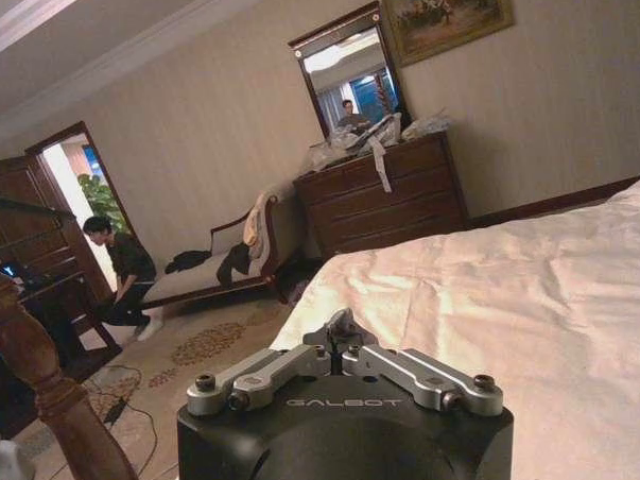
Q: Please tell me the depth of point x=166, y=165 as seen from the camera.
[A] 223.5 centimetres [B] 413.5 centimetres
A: B
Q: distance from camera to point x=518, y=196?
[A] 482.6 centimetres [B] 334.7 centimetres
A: B
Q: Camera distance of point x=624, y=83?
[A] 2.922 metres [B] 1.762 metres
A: A
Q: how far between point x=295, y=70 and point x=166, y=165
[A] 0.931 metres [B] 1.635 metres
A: B
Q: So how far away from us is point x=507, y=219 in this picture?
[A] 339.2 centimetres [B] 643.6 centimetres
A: A
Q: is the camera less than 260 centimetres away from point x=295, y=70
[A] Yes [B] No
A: B
